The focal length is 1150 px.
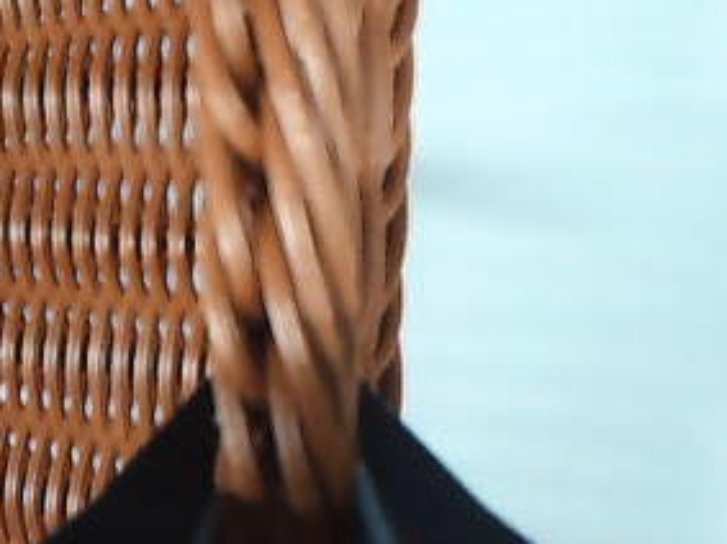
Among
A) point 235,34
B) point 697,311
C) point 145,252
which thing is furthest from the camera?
point 697,311

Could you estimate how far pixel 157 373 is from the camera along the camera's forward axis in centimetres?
19.4

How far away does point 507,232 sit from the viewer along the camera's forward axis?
0.296m

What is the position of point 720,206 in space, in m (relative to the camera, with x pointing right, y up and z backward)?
(0.083, 0.016, -0.276)

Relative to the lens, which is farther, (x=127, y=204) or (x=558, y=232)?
(x=558, y=232)

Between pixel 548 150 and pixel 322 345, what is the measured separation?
0.200 meters

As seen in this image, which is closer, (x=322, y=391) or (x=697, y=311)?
(x=322, y=391)

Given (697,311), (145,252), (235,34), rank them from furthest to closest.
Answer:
(697,311) > (145,252) > (235,34)

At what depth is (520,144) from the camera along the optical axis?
298 millimetres

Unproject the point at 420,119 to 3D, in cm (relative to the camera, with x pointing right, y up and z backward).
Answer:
(1.5, 4.1, -31.1)

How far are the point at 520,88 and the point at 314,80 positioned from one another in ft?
0.670

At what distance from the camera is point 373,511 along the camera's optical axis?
0.100m

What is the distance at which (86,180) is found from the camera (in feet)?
0.664

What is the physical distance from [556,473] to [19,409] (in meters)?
0.133

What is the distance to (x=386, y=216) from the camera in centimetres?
12.7

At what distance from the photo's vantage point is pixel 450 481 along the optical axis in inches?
4.14

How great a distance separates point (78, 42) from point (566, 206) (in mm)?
136

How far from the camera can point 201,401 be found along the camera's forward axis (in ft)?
0.396

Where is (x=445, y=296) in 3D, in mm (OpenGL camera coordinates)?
(21, -6, -301)

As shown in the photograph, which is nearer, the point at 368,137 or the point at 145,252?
the point at 368,137

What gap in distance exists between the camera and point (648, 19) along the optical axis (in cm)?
28.8

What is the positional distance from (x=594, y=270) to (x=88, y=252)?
13.4 cm
